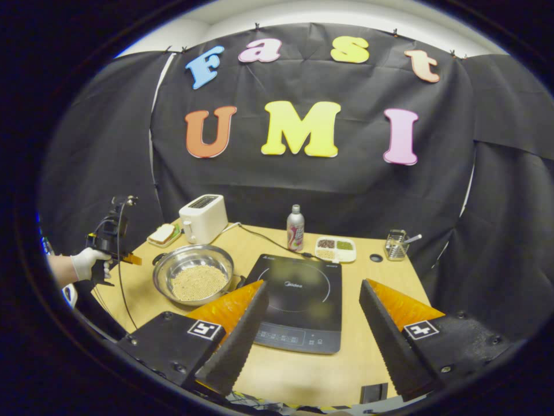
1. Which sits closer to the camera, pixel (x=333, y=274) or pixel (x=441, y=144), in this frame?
pixel (x=333, y=274)
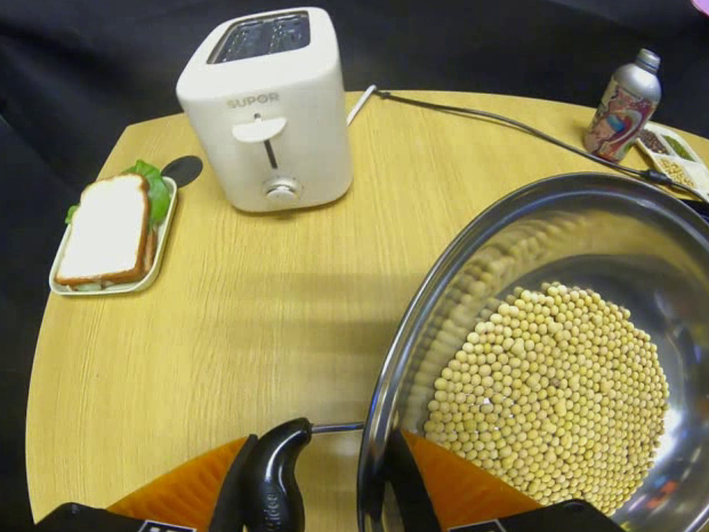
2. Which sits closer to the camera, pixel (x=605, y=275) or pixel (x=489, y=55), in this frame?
pixel (x=605, y=275)
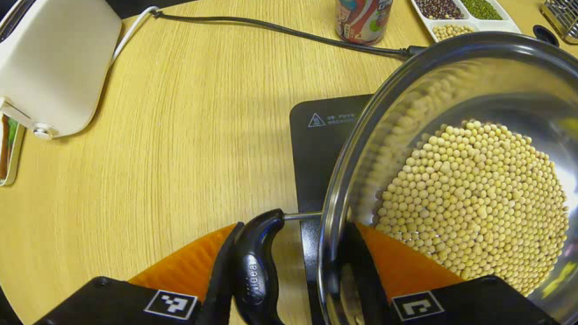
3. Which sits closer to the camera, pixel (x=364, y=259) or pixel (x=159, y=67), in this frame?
pixel (x=364, y=259)
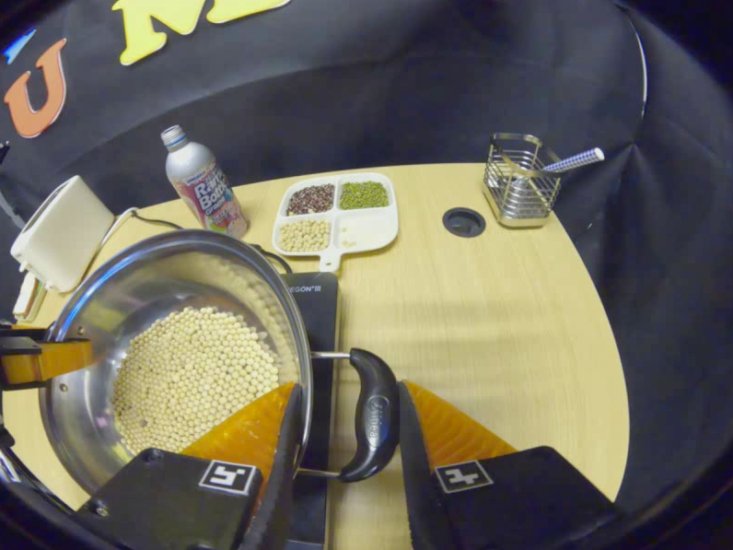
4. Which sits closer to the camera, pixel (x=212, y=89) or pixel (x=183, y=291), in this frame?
pixel (x=183, y=291)
